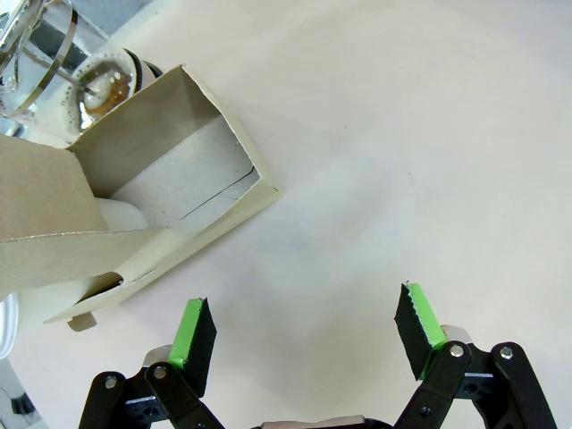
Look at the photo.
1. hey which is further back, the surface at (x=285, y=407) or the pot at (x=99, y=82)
the surface at (x=285, y=407)
